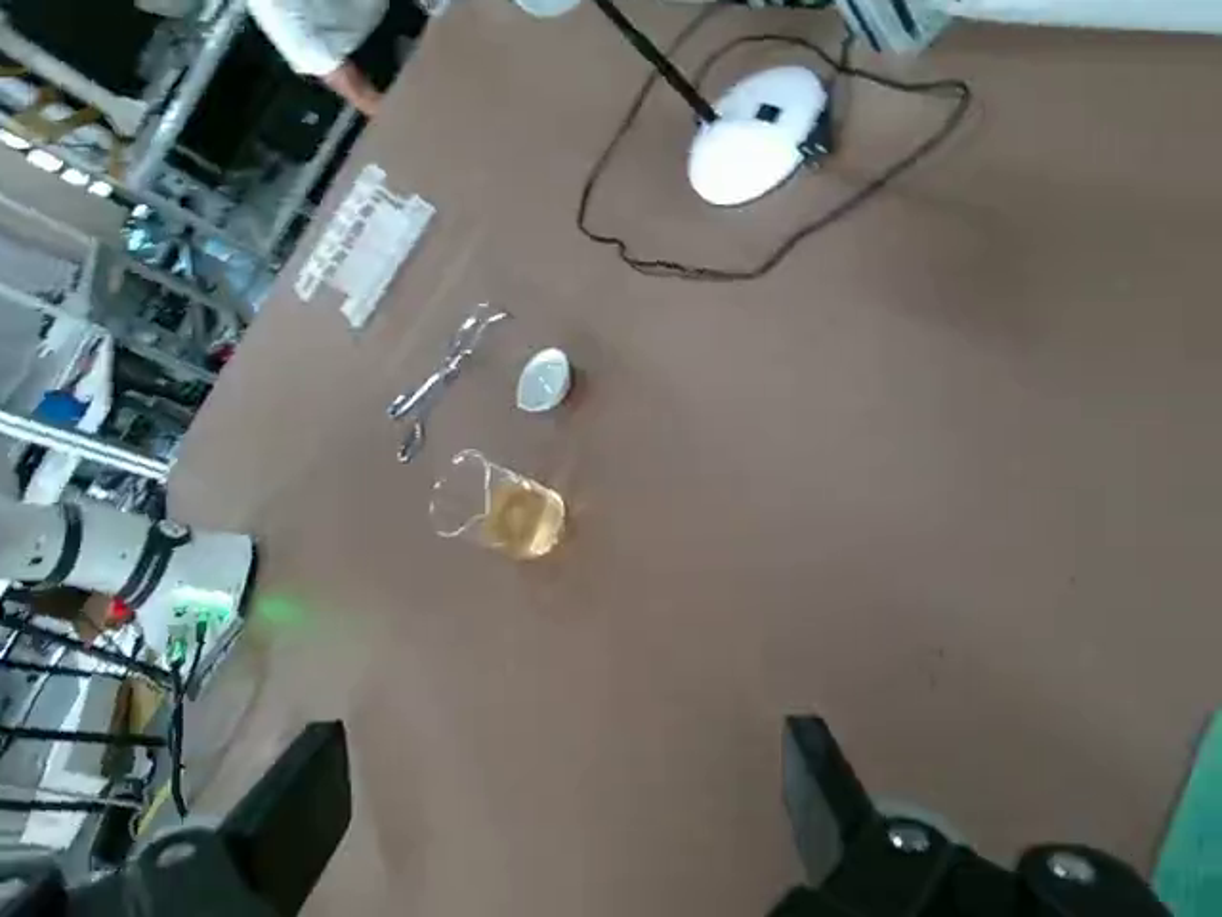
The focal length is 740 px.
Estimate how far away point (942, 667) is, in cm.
41.7
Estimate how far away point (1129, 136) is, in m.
0.45
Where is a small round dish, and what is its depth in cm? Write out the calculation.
Position in the image: (545, 381)
Opposite edges: (540, 411), (549, 349)
Size in pixels = √((549 − 540)² + (411 − 349)²) = 63 px
Physical size ≈ 6.4 cm
Depth = focal length × physical size ÷ size in pixels = 740 × 6.4 ÷ 63 = 75.2 cm
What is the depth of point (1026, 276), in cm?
46.3
